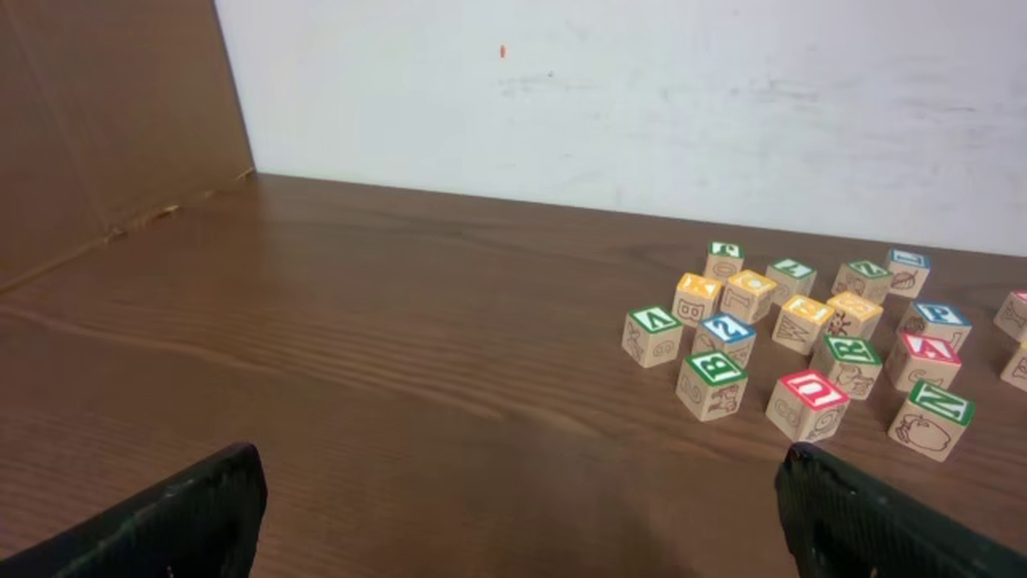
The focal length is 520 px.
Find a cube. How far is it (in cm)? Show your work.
Pixel: (711, 379)
Edges: (686, 359), (737, 410)
Apparent size = sqrt((737 - 686)^2 + (410 - 359)^2) = 72 px
Actual size ≈ 4.6 cm
Distance = focal length * actual size / apparent size = 520 * 4.6 / 72 = 33.2 cm
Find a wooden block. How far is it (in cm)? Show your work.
Pixel: (650, 337)
Edges: (645, 367), (657, 307)
Apparent size = sqrt((657 - 645)^2 + (367 - 307)^2) = 61 px
Actual size ≈ 4.4 cm
Distance = focal length * actual size / apparent size = 520 * 4.4 / 61 = 37.5 cm
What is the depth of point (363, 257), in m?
0.508
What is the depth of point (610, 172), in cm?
59.5
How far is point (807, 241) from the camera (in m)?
0.551
